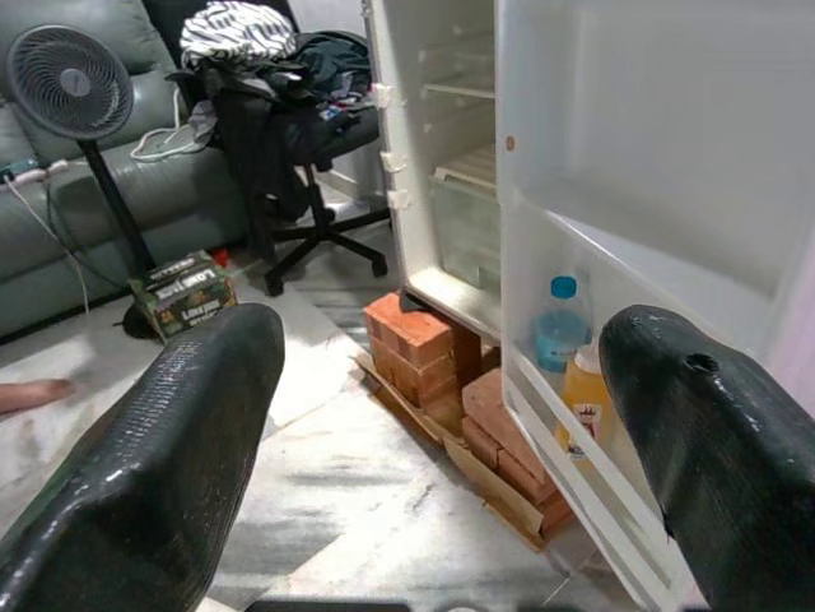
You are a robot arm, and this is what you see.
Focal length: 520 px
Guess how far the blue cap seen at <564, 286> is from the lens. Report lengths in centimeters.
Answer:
57.6
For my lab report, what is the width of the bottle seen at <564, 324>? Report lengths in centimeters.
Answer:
6.4
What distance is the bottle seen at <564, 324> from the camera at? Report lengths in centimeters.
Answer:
59.8
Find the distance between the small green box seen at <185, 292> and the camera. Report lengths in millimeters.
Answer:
1355
